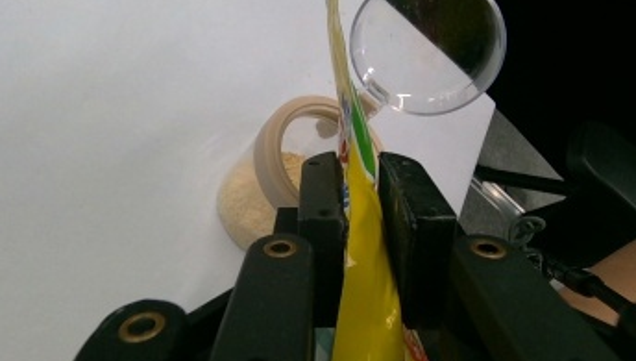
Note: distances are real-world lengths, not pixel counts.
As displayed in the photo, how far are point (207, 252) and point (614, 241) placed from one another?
388 millimetres

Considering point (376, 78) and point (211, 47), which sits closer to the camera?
point (376, 78)

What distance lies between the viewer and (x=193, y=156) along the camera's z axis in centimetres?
28.2

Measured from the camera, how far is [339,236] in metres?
0.08

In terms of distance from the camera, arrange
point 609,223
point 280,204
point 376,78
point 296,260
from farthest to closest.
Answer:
point 609,223
point 376,78
point 280,204
point 296,260

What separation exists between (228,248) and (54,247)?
0.329 ft

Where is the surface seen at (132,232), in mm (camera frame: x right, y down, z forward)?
(-114, 32, 246)

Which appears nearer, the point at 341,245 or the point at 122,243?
the point at 341,245

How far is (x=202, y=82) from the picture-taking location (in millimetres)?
307

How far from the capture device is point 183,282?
251mm

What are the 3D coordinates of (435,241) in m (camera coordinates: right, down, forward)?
(0.023, 0.012, 0.079)

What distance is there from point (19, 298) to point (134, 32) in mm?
192

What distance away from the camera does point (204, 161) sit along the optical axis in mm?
285

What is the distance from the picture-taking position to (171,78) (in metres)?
0.30

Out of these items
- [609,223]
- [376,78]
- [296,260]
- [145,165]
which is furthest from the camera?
[609,223]

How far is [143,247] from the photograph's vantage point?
0.25 meters

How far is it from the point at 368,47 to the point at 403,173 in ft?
0.47

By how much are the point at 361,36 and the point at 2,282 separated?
9.02 inches

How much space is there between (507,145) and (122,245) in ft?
5.21

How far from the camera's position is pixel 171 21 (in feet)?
1.02

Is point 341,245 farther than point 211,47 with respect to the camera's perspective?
No

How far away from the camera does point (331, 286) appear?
0.08 meters

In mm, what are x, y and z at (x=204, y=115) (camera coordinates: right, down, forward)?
(-84, -48, 298)
